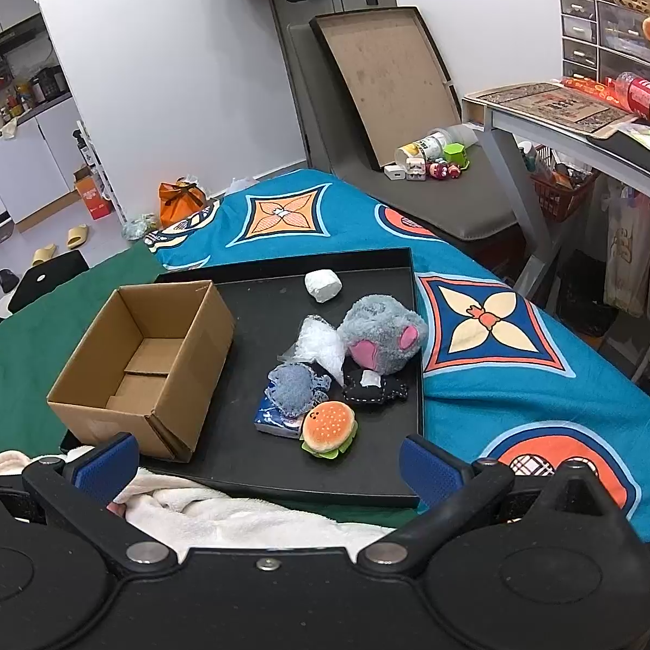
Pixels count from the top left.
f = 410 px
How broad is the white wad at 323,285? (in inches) 1.7 inches
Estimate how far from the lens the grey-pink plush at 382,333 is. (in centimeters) Somewhere near 38.9 centimeters.
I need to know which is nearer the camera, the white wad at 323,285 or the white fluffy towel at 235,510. The white fluffy towel sits closer.
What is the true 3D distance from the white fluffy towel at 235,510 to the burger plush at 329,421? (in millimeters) It's about 121 millimeters.
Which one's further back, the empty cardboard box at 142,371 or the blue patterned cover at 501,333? The empty cardboard box lies farther out.
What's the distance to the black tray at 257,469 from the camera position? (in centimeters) Approximately 39.5 centimeters.
